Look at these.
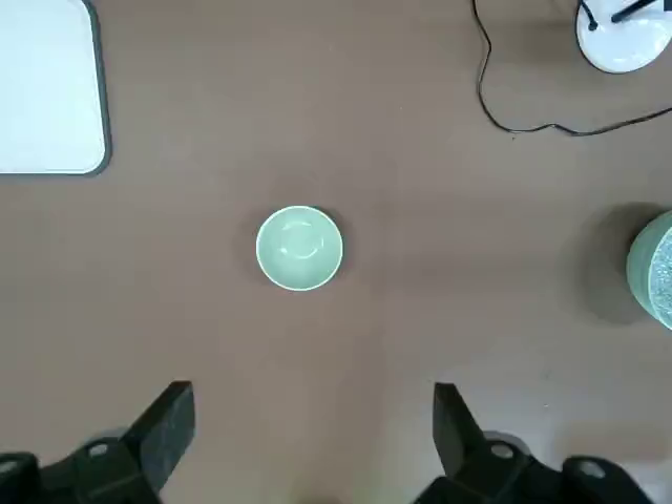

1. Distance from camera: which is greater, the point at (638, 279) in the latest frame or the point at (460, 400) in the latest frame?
The point at (638, 279) in the latest frame
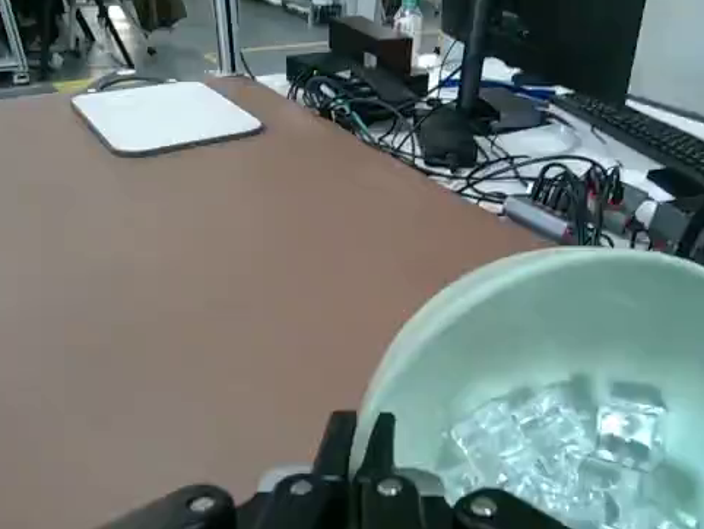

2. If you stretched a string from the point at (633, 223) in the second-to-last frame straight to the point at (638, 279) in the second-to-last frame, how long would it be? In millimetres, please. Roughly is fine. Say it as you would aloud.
One hundred three millimetres
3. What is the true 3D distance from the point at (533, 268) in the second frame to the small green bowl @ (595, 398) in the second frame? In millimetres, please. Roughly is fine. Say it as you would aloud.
Fifty-eight millimetres
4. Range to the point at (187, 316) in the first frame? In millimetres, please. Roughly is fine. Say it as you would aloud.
Six hundred thirty-five millimetres
